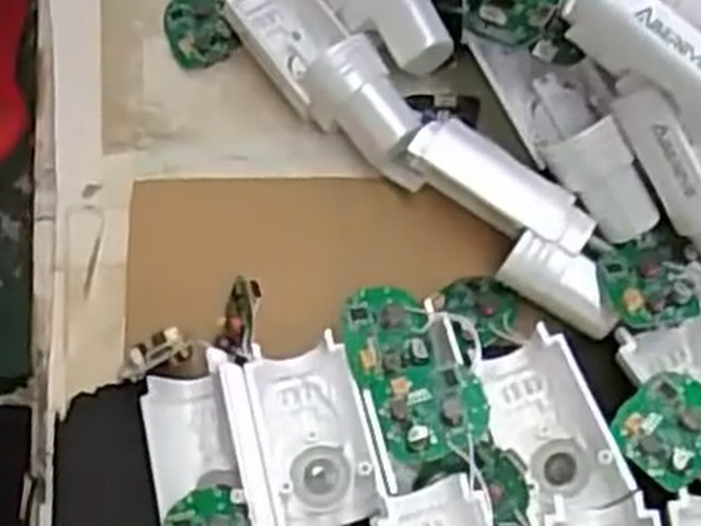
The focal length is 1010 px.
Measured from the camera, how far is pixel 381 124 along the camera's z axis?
361 millimetres

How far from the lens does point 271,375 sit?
342mm

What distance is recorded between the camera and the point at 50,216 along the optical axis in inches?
14.89

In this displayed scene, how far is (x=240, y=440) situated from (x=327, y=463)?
1.24 inches

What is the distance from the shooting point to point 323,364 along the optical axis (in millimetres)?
340

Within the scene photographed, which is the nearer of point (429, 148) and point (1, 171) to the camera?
point (429, 148)

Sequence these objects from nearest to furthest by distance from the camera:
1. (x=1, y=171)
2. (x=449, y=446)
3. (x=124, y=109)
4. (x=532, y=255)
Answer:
1. (x=449, y=446)
2. (x=532, y=255)
3. (x=124, y=109)
4. (x=1, y=171)

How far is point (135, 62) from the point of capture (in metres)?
0.410

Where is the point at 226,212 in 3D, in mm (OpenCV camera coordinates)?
(-47, -19, 380)

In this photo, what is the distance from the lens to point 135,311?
36.1 cm

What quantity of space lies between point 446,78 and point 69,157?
151 mm

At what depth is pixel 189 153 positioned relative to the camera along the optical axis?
1.272 ft

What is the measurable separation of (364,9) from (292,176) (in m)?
0.070

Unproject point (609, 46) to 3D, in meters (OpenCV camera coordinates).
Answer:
(0.084, -0.071, 0.330)

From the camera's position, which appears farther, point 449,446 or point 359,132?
point 359,132

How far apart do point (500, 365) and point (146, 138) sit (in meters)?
0.159

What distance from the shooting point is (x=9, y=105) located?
1.094 metres

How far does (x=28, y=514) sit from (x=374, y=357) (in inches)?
5.01

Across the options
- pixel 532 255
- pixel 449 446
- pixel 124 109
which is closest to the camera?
pixel 449 446

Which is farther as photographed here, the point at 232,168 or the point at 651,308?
the point at 232,168

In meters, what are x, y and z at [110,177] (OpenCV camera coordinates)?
(-0.092, -0.033, 0.383)

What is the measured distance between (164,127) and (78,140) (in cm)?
3.4

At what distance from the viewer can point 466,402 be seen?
320 millimetres
